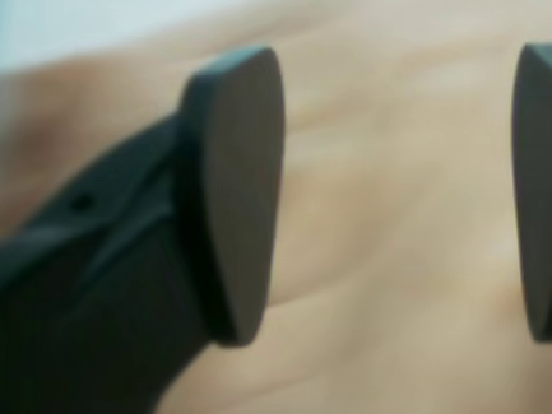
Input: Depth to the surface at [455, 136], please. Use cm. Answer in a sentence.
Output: The surface at [455, 136] lies at roughly 18.0 cm from the camera.
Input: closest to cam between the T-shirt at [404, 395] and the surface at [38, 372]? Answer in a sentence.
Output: Between the T-shirt at [404, 395] and the surface at [38, 372], the one closer to the camera is the surface at [38, 372].
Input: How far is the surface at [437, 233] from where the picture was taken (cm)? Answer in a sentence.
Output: The z-distance from the camera to the surface at [437, 233] is 18.4 cm.
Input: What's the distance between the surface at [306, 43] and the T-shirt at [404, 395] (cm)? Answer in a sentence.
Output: Between the surface at [306, 43] and the T-shirt at [404, 395], the distance is 9.8 cm.
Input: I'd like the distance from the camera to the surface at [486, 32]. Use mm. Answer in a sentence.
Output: The surface at [486, 32] lies at roughly 175 mm from the camera.
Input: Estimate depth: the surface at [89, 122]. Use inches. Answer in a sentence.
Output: The z-distance from the camera to the surface at [89, 122] is 8.4 in.
